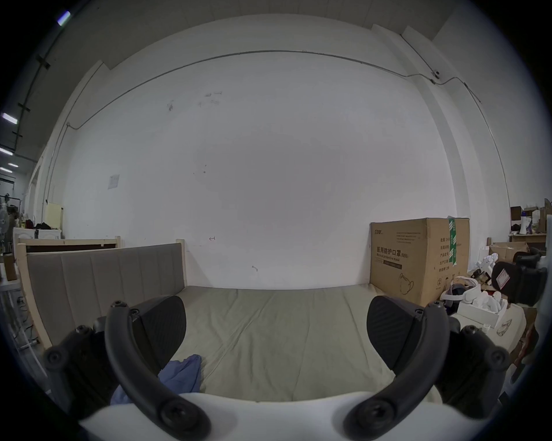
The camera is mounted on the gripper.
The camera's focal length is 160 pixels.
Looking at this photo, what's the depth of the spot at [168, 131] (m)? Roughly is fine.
1.30 m.

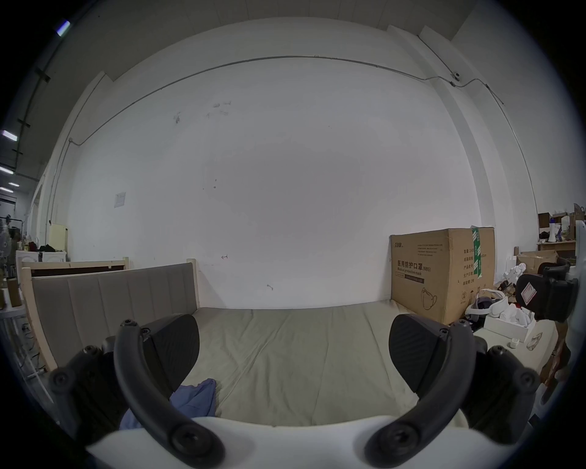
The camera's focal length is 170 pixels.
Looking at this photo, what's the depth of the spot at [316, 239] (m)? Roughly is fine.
1.22 m.

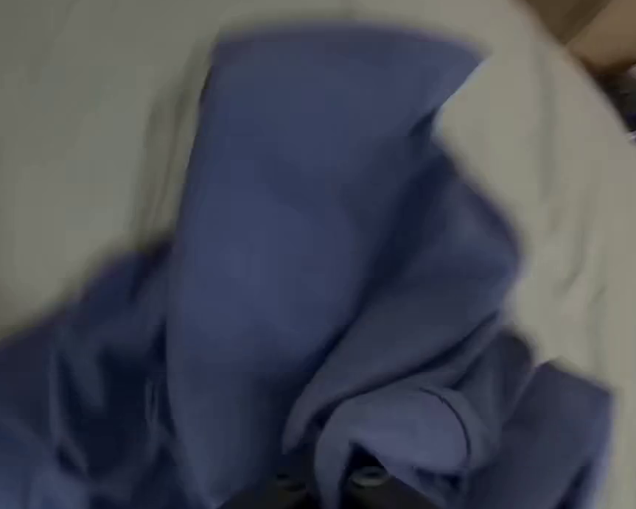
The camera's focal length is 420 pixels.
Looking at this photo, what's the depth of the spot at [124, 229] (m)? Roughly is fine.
0.16 m.

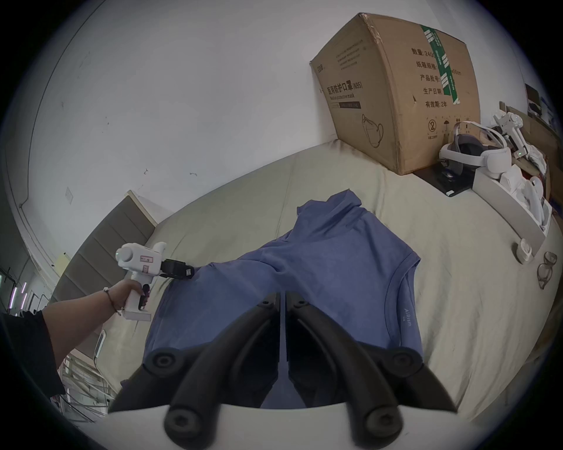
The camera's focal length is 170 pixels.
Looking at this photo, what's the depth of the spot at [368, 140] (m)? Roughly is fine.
0.53 m.

